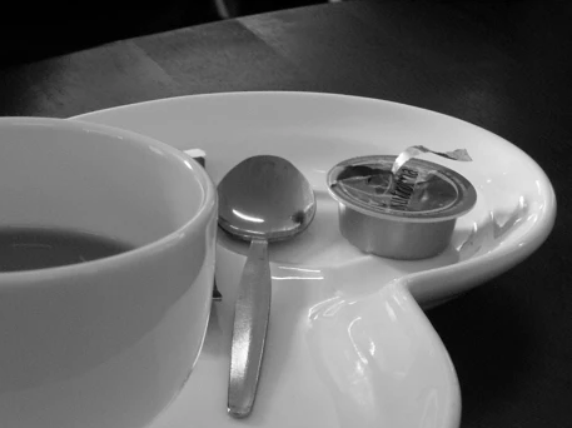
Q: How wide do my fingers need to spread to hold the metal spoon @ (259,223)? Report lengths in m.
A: 0.023
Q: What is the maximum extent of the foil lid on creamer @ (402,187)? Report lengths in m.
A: 0.041
